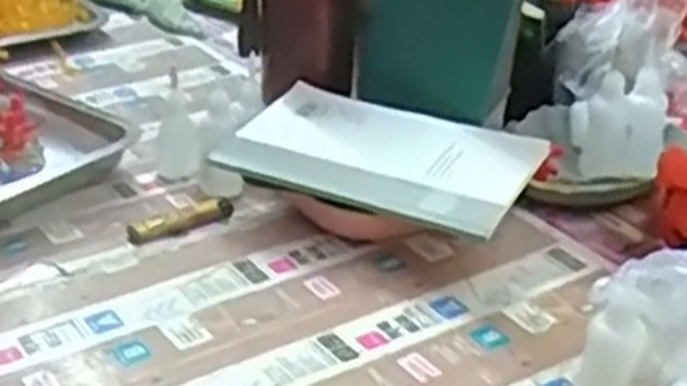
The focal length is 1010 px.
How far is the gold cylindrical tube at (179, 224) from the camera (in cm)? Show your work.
Edge pixels: (127, 239), (233, 203)
True size ≈ 8.2 cm
Size in pixels = √((233 − 127)² + (239 − 203)²) = 112 px
Distance = focal length × true size / size in pixels = 1010 × 8.2 / 112 = 73.9 cm
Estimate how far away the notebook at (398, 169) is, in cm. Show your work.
Edge pixels: (242, 126), (523, 193)
True size ≈ 20.0 cm
Size in pixels = √((523 − 242)² + (193 − 126)²) = 289 px
Distance = focal length × true size / size in pixels = 1010 × 20.0 / 289 = 69.9 cm
